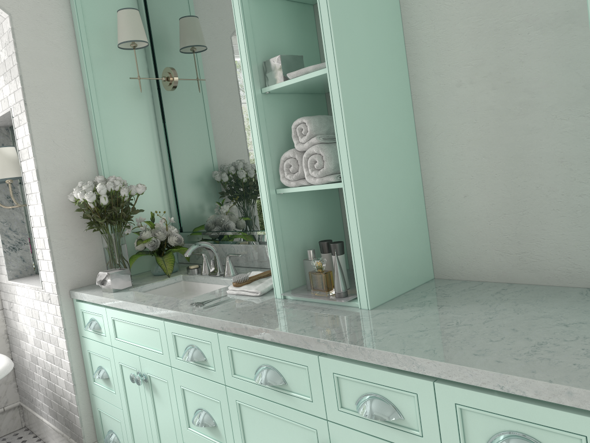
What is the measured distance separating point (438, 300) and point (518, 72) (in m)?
0.83

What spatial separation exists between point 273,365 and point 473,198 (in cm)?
96

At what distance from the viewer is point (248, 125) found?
277cm

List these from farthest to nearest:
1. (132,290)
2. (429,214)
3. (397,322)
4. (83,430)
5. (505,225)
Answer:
(83,430) > (132,290) > (429,214) > (505,225) > (397,322)

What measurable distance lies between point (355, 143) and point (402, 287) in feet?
1.91

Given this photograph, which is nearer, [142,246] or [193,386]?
[193,386]

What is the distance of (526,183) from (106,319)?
2.15 metres

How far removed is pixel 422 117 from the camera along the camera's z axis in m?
2.03

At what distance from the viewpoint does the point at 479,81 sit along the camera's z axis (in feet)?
6.06

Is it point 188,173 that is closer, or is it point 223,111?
point 223,111

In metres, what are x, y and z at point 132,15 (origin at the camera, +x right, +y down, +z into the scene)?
(-0.96, -1.09, 3.01)

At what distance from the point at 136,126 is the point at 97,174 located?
0.40m

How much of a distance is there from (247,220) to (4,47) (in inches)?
69.4

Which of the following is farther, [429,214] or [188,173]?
[188,173]

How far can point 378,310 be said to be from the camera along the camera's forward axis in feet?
5.84

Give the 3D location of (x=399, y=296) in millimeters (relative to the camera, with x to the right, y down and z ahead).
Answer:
(390, 361, 1906)

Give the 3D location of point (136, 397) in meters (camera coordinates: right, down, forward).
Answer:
(-0.81, 1.01, 2.60)

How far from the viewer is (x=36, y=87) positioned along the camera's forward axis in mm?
2947

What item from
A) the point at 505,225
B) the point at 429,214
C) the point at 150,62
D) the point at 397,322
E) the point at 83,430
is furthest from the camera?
the point at 150,62

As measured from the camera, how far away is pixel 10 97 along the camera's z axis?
305 centimetres

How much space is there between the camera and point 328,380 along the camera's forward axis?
5.20ft

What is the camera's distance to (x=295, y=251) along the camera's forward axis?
2.18m

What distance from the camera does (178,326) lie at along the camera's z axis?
7.17 ft
